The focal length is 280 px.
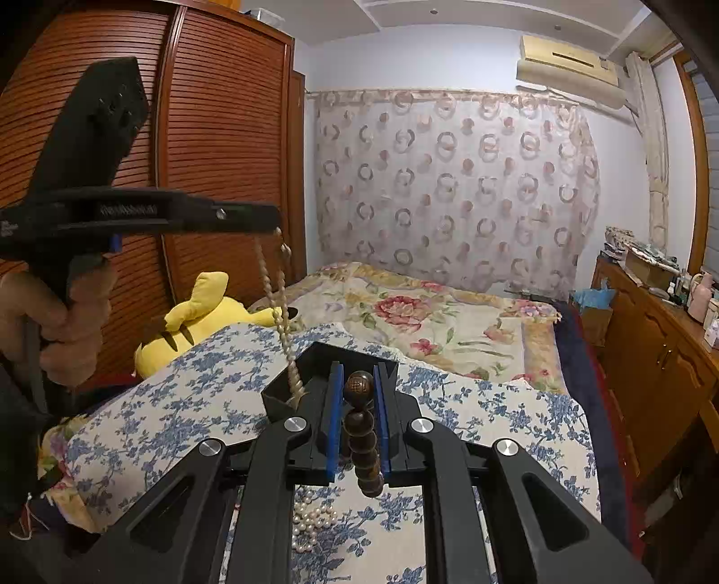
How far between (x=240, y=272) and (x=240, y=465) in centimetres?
123.1

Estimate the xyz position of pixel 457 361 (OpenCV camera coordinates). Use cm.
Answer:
(33.7, 19.9, 88.6)

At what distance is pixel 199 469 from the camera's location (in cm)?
5.4

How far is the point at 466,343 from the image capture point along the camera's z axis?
99.0 cm

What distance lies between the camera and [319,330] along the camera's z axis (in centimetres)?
91.4

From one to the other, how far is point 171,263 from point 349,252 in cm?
171.2

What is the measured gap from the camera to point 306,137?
206.5 cm

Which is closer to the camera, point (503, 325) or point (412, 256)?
point (503, 325)

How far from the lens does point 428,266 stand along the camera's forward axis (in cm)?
216.8

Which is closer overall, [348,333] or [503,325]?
[348,333]

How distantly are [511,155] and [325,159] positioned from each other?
1.505 metres

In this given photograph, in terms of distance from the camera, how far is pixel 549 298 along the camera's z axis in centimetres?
176.0

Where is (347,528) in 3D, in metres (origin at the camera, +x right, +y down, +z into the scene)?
(-0.010, 0.215, 0.201)

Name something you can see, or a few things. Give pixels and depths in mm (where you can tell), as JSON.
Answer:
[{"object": "black box", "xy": [288, 395]}, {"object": "necklace", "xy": [277, 306]}, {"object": "blue floral cover", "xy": [494, 418], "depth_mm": 321}, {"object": "dark wooden bead bracelet", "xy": [362, 431]}, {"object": "wooden wardrobe", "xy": [216, 157], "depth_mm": 886}]

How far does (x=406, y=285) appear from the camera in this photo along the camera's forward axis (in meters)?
1.485

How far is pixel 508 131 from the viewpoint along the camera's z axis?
1498mm

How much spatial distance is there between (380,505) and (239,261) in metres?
1.154

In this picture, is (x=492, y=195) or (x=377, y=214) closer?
(x=492, y=195)
